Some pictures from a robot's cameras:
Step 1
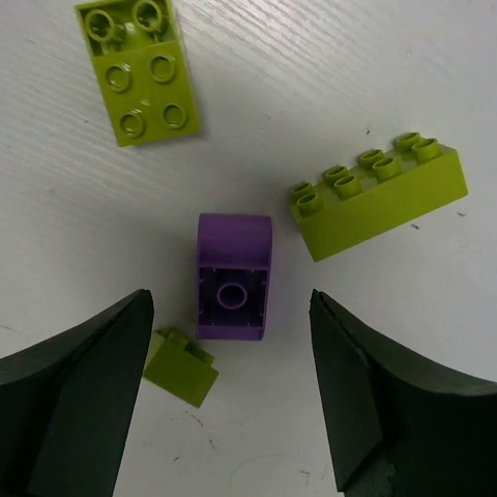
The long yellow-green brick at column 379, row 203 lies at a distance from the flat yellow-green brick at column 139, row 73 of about 10 centimetres.
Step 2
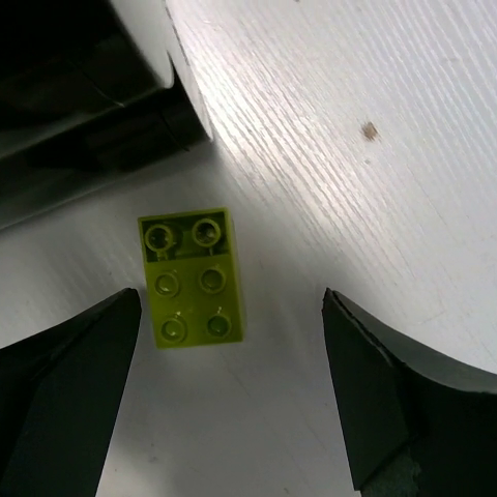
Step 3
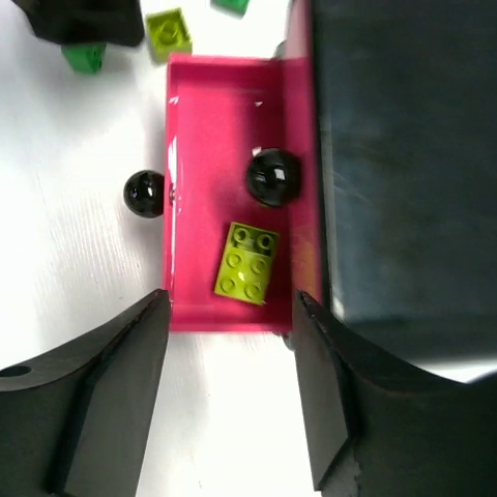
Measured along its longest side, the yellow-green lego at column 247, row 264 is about 5 centimetres.
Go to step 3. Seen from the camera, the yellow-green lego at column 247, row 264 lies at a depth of 26 centimetres.
